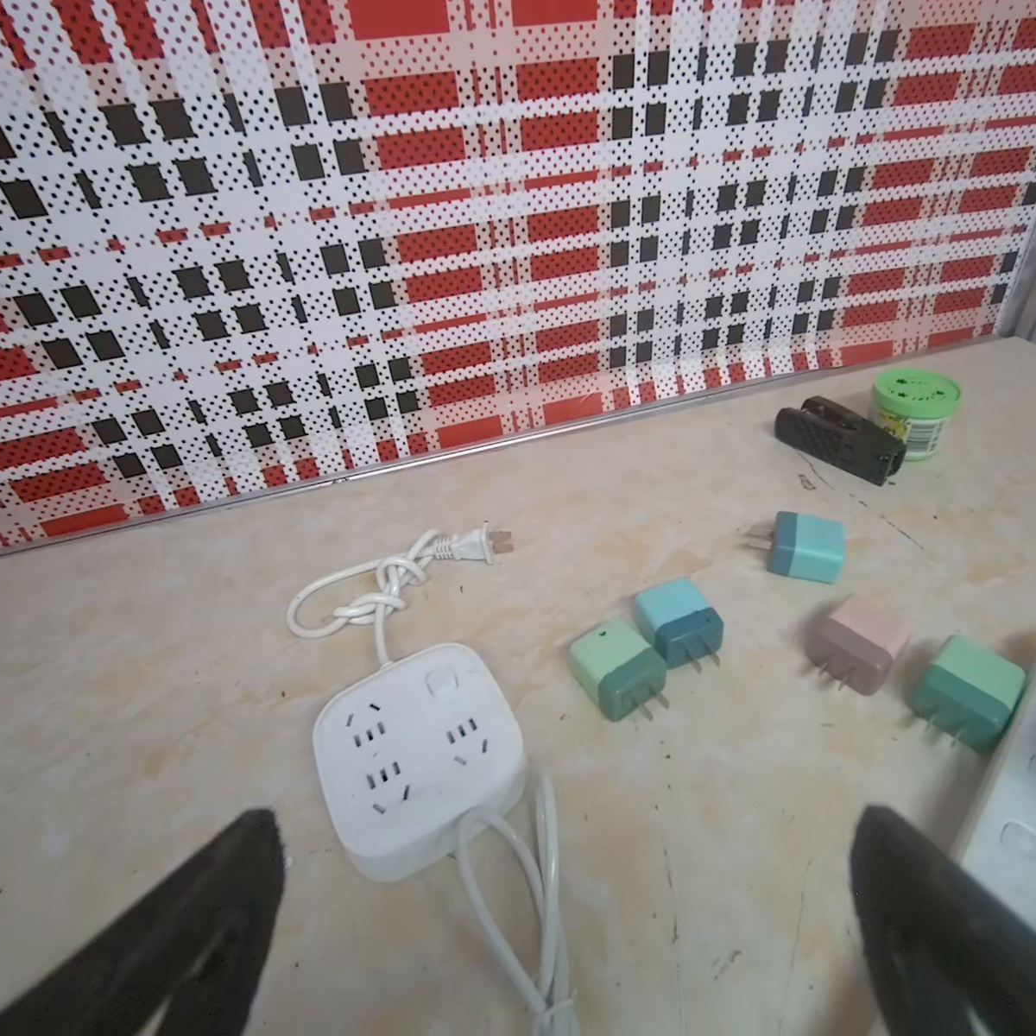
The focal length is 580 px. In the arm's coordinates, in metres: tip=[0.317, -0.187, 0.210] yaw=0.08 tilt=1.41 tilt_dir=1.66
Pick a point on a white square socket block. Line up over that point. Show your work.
White square socket block: pixel (420, 754)
Spot straight below the gripper: below the image
Offset right in the image ≈ -0.081 m
Offset up in the image ≈ 0.129 m
Image right, in the arm's axes = (cos(yaw), sin(yaw)) = (cos(0.08), sin(0.08)) = (0.997, 0.080)
Image up, in the arm's axes = (-sin(yaw), cos(yaw)) = (-0.080, 0.997)
Move = offset right · image right + offset up · image up = -0.081 · (0.997, 0.080) + 0.129 · (-0.080, 0.997) = (-0.091, 0.122) m
Target = tip + move = (0.317, -0.187) + (-0.091, 0.122) = (0.226, -0.065) m
Distance to move = √((-0.091)² + 0.122²) = 0.152 m
Lined up before moving (within 0.02 m)? 0.152 ≥ 0.02, so no
